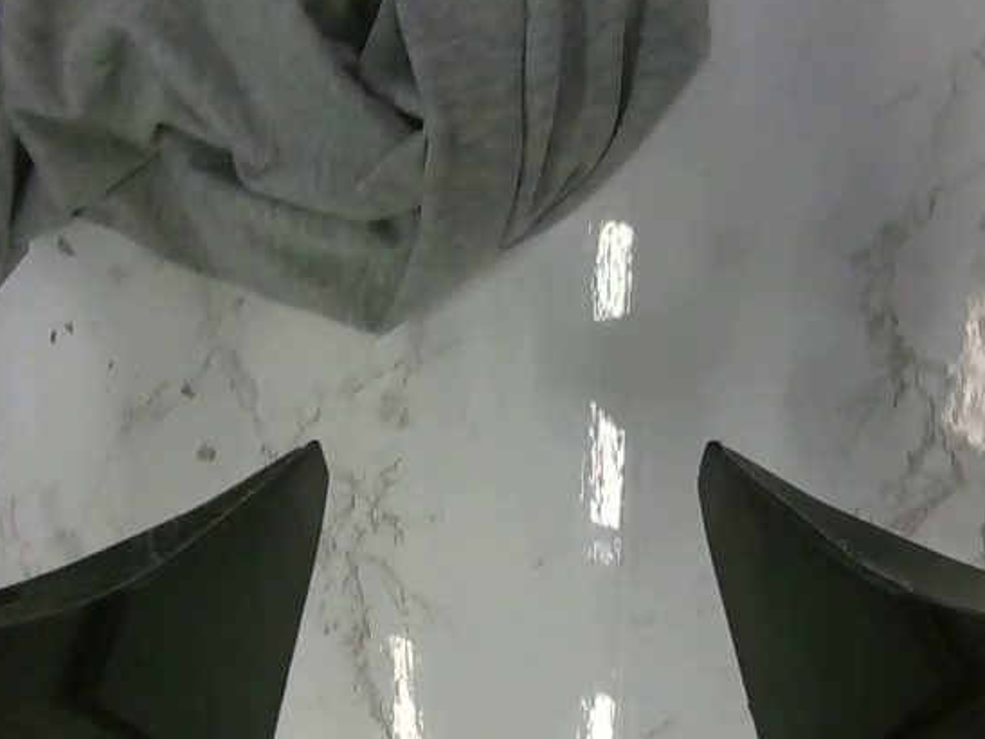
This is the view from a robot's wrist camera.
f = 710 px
1. Would you say the grey t-shirt near (346, 112) is less than 0.2 metres from the gripper's fingertips?
A: No B: Yes
B
